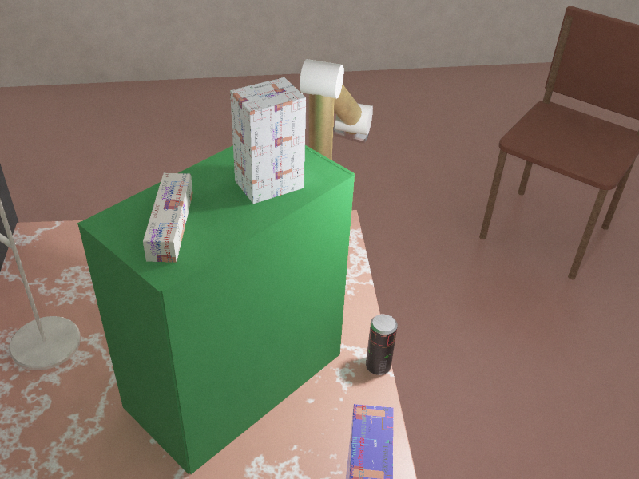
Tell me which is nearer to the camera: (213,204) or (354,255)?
(213,204)

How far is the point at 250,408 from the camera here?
133.0cm

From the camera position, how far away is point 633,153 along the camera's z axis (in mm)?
2601

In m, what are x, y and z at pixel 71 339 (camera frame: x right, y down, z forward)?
(-0.519, 0.210, 1.496)

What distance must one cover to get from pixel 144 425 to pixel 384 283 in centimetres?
149.6

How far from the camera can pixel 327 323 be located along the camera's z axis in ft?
4.58

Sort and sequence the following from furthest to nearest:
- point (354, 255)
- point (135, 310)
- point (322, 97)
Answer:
point (354, 255) → point (322, 97) → point (135, 310)

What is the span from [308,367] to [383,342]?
0.16 meters

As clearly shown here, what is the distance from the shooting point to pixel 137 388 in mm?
1261

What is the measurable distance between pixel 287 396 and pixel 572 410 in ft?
4.14

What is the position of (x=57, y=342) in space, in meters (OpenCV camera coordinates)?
(-0.547, 0.215, 1.488)

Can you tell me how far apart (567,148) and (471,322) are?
2.387 feet

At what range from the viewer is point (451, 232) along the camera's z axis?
115.92 inches

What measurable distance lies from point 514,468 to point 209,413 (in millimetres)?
1246

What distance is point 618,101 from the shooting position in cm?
268.5

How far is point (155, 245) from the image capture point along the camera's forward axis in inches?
39.50

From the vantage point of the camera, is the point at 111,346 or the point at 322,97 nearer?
the point at 111,346

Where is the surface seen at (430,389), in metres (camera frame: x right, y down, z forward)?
(0.362, 0.491, 2.340)

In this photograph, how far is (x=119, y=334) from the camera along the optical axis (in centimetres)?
119.1

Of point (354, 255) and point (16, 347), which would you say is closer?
point (16, 347)

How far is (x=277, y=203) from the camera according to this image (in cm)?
113.7

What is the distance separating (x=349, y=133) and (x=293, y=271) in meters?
0.57

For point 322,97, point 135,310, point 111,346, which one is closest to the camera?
point 135,310
